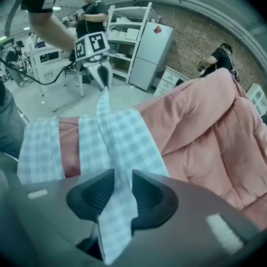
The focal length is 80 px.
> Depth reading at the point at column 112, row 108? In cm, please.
112.1
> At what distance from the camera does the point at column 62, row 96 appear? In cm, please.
93.5
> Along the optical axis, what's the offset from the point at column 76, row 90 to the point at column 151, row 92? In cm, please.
81.2
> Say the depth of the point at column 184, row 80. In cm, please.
124.7
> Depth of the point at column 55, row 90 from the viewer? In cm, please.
95.3
